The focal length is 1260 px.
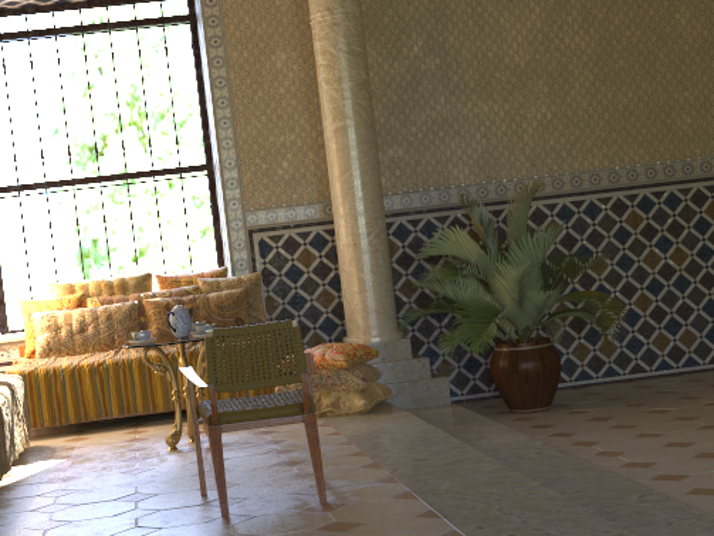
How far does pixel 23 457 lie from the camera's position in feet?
38.1

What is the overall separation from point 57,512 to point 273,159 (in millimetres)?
6674

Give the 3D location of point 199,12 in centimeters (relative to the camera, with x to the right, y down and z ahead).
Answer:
(-185, -302, 1470)

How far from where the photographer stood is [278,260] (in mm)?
14596

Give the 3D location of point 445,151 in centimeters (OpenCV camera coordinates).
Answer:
(102, -138, 1493)

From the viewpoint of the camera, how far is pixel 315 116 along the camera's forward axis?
48.1ft

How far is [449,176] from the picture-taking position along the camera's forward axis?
14946 millimetres

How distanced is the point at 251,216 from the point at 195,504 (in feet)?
21.0

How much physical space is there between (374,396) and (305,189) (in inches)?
126

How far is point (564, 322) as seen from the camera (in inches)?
598

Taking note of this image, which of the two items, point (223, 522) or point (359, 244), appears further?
point (359, 244)

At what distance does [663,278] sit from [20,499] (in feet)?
28.9

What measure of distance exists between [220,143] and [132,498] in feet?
20.7

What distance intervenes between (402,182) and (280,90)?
1.79m

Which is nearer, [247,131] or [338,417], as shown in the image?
[338,417]

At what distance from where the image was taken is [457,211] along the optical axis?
1496cm

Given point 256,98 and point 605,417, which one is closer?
point 605,417

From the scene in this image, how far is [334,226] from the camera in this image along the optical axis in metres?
14.7

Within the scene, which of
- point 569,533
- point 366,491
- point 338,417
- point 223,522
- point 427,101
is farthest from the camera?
point 427,101

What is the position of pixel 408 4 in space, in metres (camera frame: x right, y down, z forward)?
(0.59, -3.08, 14.85)

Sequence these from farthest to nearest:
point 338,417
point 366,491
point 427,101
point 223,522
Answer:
point 427,101, point 338,417, point 366,491, point 223,522

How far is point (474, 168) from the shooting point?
15000 mm

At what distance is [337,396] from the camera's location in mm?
12255
